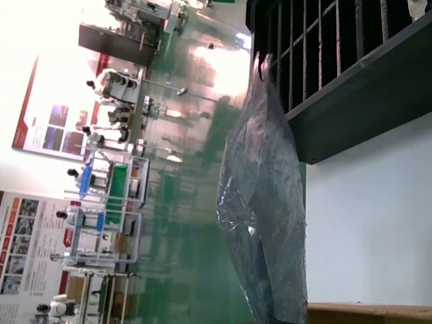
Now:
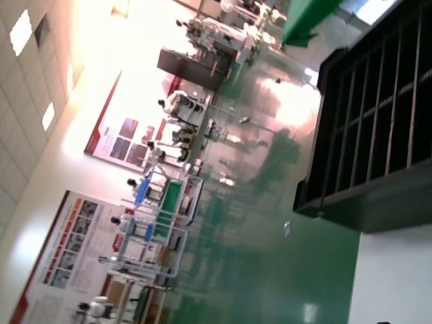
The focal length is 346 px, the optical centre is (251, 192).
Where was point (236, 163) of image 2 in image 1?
[180, 138]
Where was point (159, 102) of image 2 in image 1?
[88, 83]
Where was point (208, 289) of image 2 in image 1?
[171, 268]
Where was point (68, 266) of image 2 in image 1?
[17, 270]
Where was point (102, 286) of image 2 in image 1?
[59, 284]
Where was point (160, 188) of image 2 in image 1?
[104, 174]
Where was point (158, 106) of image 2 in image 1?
[88, 88]
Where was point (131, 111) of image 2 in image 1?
[58, 97]
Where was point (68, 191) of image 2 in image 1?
[1, 192]
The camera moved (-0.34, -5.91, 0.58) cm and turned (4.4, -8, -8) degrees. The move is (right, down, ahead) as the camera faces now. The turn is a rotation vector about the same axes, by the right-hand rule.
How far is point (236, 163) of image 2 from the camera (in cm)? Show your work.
In image 1: (180, 138)
Lens distortion: small
With the camera's turn undone = (180, 138) rotated by (-4.4, 8, 8) degrees = (236, 160)
Disparity in y = 160 - 163 = -3 px, too small to triangulate
Depth by eye ≈ 526.2 cm
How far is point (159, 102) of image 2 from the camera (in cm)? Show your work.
In image 1: (88, 83)
Lens distortion: small
With the camera's turn undone = (88, 83) rotated by (-4.4, 8, 8) degrees = (160, 99)
Disparity in y = 99 - 102 = -3 px, too small to triangulate
Depth by eye ≈ 733.4 cm
